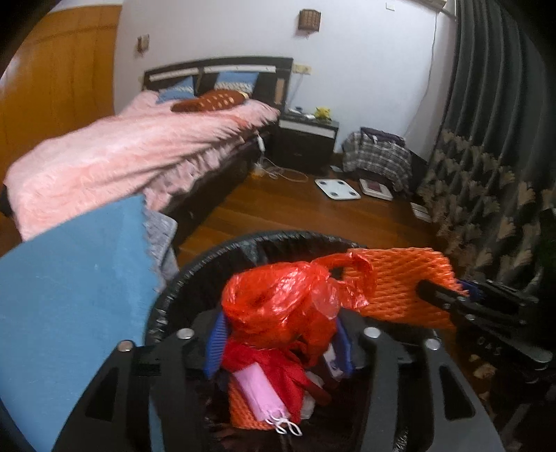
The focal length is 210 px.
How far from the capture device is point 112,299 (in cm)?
21.1

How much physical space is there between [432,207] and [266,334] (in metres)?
1.865

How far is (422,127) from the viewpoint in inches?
58.01

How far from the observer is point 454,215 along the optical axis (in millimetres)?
1024

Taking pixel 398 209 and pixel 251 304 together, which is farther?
pixel 398 209

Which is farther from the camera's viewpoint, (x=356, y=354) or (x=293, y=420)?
(x=293, y=420)

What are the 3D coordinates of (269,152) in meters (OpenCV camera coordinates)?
(-0.075, -0.723, 1.726)

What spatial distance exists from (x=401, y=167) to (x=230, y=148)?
144.1 cm

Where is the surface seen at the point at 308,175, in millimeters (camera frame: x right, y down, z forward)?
(256, -520, 1748)

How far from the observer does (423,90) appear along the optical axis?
1.277 metres

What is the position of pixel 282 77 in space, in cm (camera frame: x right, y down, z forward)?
(4.1, -148.1, 157.8)

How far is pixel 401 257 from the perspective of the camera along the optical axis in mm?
173

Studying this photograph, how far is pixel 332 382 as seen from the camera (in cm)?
24.8

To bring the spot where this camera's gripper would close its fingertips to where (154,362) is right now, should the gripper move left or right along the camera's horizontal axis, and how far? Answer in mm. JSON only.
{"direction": "left", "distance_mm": 47}

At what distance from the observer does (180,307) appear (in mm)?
215

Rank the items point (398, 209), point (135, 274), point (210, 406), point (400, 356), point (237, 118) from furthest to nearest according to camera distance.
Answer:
point (398, 209), point (237, 118), point (135, 274), point (210, 406), point (400, 356)

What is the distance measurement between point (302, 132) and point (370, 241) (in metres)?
1.007

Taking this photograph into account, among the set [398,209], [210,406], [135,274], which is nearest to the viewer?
[210,406]

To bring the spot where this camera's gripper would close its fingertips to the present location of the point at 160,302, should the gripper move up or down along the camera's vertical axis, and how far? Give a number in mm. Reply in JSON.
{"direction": "down", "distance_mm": 37}

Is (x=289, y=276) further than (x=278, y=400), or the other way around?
(x=278, y=400)

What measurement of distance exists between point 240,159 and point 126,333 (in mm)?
1335

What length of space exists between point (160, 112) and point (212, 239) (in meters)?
1.242

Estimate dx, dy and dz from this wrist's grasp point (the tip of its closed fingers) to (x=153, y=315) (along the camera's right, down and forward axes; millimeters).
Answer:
(-132, 49, 57)

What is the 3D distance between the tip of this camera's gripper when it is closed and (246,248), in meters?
0.174

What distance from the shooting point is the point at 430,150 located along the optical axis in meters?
1.558

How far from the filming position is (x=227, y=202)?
1311 millimetres

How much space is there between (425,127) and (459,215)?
1.061 m
